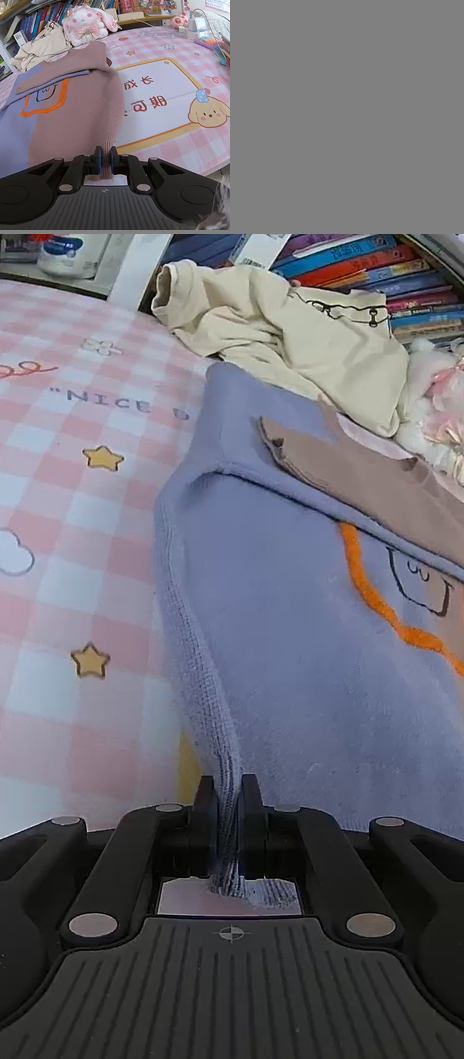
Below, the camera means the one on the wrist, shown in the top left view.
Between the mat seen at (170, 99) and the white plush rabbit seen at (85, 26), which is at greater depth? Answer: The white plush rabbit.
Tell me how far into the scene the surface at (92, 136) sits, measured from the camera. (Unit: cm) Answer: 17.6 centimetres.
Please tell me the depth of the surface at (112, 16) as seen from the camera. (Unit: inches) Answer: 18.3 inches.
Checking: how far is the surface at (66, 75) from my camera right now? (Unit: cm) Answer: 31.1 centimetres.
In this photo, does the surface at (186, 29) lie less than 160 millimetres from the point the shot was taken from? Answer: No.
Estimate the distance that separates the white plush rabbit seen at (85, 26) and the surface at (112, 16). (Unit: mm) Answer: 142 millimetres.
